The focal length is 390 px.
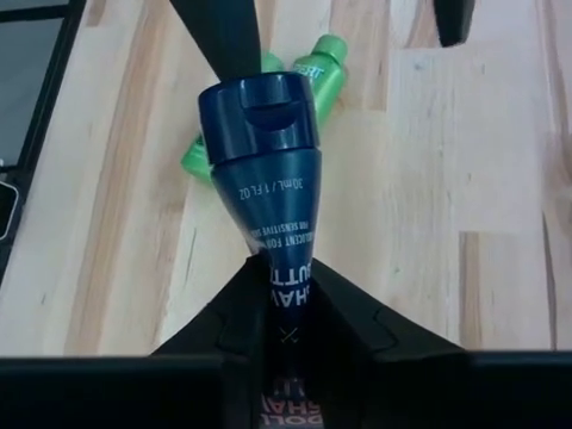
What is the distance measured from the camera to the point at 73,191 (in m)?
0.290

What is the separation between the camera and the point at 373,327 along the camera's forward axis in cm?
7.0

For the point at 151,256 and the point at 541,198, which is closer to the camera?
the point at 541,198

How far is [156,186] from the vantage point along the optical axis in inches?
10.97

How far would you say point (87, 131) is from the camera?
305 mm

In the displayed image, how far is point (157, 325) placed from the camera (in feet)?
0.815

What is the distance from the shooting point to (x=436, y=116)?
0.848 feet

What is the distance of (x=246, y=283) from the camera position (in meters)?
0.088

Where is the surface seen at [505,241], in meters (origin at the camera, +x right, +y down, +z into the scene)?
(0.124, 0.015, 0.230)

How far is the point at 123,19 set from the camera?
334 mm

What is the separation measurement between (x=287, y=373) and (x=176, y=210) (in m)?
0.202

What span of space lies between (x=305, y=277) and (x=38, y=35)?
6.550 feet

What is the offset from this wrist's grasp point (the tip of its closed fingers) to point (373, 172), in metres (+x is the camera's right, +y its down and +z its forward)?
(0.054, -0.045, 0.145)

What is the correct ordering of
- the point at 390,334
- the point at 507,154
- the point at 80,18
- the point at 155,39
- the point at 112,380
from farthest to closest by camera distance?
the point at 80,18
the point at 155,39
the point at 507,154
the point at 390,334
the point at 112,380

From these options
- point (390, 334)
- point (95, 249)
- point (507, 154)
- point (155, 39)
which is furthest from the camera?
point (155, 39)

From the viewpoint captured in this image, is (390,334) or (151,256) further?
(151,256)

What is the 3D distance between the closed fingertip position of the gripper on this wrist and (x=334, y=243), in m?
0.139

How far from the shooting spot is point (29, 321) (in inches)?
10.40

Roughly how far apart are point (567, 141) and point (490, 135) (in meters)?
0.041

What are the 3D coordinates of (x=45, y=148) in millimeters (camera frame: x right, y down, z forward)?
(-200, -55, 307)

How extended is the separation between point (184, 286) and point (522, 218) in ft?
0.682

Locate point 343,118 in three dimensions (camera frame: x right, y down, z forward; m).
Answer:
(0.039, -0.065, 0.269)

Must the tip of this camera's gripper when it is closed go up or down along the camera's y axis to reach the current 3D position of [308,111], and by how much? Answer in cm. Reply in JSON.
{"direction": "up", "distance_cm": 4.2}

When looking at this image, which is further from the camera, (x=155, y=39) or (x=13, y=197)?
(x=155, y=39)

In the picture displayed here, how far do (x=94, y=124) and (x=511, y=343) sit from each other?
323 mm

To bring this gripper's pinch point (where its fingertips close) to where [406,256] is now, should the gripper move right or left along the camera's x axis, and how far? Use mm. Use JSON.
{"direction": "right", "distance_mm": 70}

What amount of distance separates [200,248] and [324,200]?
8.8 cm
